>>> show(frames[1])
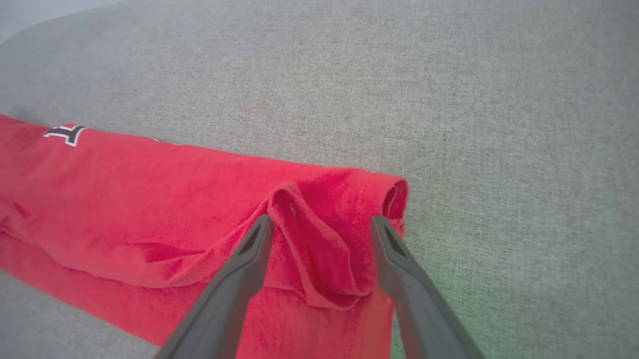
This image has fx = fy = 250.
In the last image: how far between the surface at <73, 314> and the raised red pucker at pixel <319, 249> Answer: 18.0 cm
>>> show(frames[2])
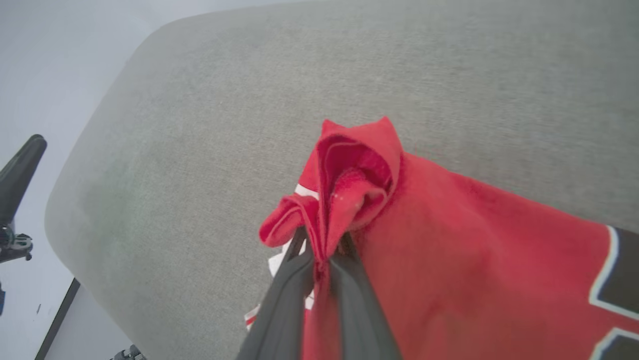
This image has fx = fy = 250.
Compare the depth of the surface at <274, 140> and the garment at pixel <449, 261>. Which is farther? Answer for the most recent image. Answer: The surface at <274, 140>
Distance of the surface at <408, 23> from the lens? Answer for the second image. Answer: 25.5 cm
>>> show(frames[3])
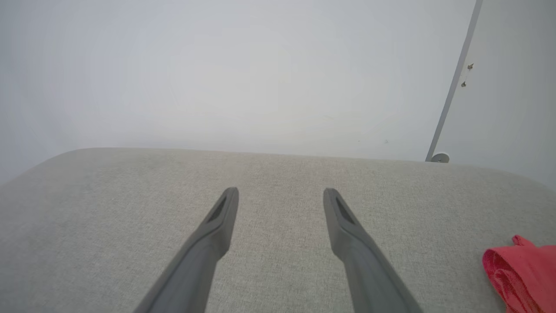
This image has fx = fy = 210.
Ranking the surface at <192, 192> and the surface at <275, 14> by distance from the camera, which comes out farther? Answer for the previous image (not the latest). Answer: The surface at <275, 14>
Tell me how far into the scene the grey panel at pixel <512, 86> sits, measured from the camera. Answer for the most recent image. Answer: 44.1 cm
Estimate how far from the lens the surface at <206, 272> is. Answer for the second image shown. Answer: 22.7 cm
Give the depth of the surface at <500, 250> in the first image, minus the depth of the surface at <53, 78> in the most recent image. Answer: -49.5 cm
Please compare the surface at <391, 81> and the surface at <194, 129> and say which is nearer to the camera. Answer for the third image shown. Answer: The surface at <391, 81>
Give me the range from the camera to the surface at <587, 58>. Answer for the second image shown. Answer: 17.9 cm
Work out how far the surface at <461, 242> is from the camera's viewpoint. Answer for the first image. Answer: 12.5 cm
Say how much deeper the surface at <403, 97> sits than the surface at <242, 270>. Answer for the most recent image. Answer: 25.8 cm
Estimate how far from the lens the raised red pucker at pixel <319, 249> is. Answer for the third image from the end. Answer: 11.5 cm
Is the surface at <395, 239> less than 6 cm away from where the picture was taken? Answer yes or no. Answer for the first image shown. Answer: No
